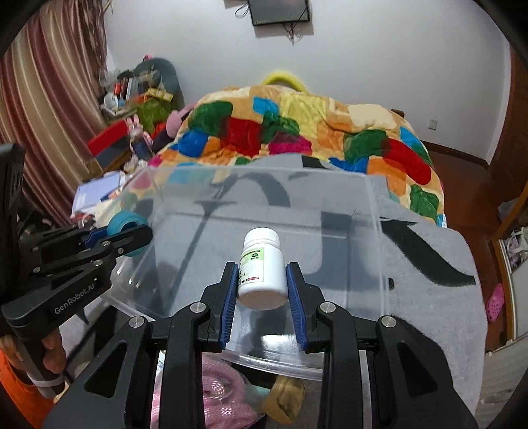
Q: Which is more close to camera, the white pill bottle @ 261,269 or the grey blanket @ 429,264?
A: The white pill bottle
Q: 1 centimetre: is the white pill bottle @ 261,269 wider than that? (Y/N)
A: Y
